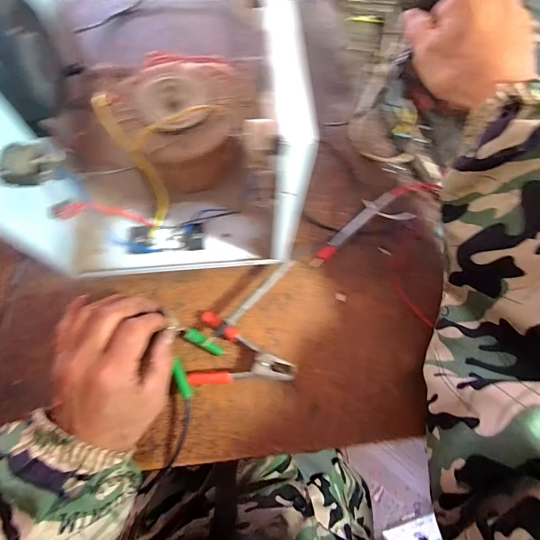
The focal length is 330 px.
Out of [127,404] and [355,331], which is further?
[355,331]

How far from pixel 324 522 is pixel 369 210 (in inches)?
19.76

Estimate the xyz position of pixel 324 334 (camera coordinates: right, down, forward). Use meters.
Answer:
(0.059, 0.070, 0.353)

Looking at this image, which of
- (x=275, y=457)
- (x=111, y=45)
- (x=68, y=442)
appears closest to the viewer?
(x=68, y=442)

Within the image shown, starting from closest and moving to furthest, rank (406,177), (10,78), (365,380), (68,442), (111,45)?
(10,78) < (68,442) < (365,380) < (406,177) < (111,45)

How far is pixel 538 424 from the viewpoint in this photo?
212mm

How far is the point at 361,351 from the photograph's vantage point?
0.346 meters

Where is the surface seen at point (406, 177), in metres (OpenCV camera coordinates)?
(0.172, -0.117, 0.409)

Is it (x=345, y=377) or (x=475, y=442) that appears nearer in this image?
(x=475, y=442)

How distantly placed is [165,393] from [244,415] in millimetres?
82

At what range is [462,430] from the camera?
0.266 m

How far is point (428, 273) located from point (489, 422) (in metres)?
0.174

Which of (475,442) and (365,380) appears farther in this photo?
(365,380)

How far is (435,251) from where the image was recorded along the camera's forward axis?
37.8cm

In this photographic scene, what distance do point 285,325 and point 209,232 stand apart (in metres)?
0.132

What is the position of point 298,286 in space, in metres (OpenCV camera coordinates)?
(0.033, 0.019, 0.367)

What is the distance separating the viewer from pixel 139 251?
1.142 ft

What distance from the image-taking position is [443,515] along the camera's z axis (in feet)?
0.982

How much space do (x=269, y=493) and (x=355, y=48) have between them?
0.699 metres

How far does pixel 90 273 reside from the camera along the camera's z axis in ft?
1.089

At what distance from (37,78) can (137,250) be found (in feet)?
0.538

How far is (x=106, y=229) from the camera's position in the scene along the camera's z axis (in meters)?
0.362

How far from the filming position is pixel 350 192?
0.403 metres
